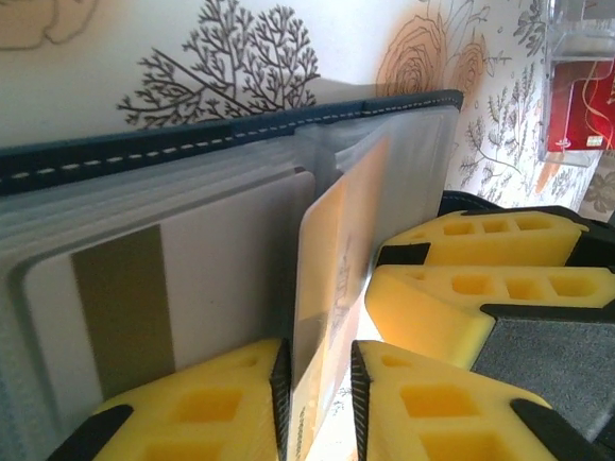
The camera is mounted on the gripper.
In this picture, the red VIP card is left of the gripper or right?
right
The red VIP card — depth?
~24.3 cm
Vertically, in the gripper's view, how far is the red VIP card from the jaws' center line?
2.3 cm up
